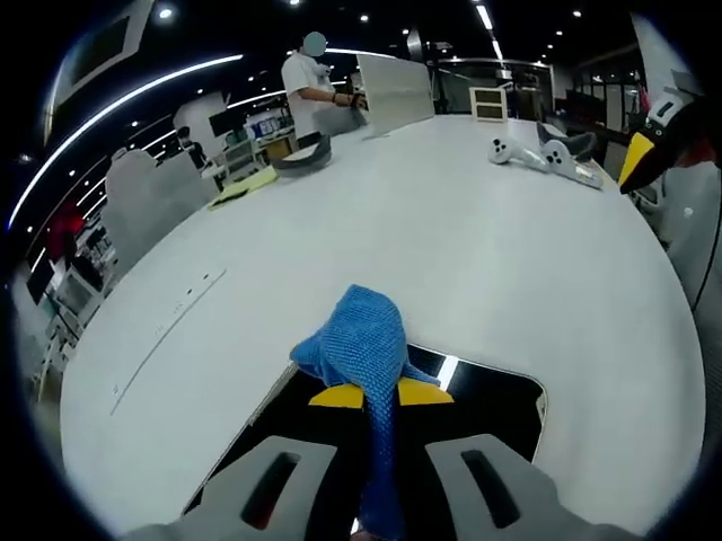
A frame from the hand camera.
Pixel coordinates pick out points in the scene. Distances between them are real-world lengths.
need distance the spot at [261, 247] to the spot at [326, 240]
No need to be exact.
About 10 cm, straight-line.
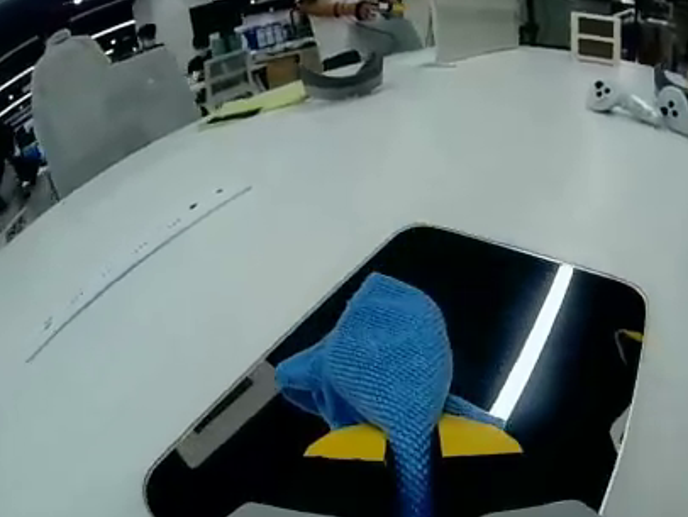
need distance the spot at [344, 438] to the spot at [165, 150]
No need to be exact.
About 76 cm, straight-line.
